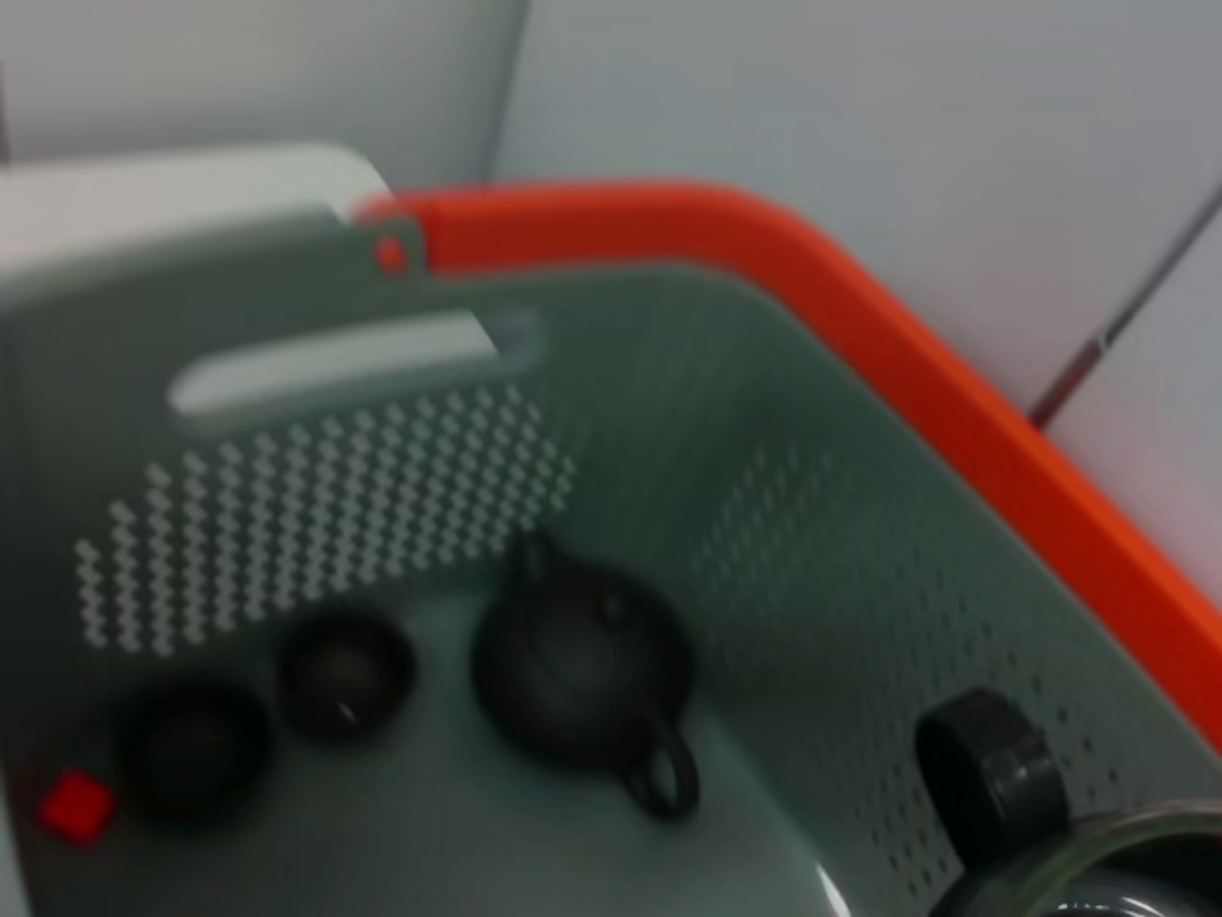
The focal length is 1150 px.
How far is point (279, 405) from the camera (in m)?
0.334
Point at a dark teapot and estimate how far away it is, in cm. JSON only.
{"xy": [583, 669], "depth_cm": 39.2}
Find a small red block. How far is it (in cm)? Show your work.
Pixel: (75, 805)
Opposite edges: (48, 789), (107, 825)
Size in the image = √((107 − 48)² + (825 − 789)²) = 69 px
Actual size ≈ 2.1 cm
Distance = focal length × actual size ÷ size in the image = 1150 × 2.1 ÷ 69 = 35.0 cm
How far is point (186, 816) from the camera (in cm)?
36.1
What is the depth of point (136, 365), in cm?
28.1
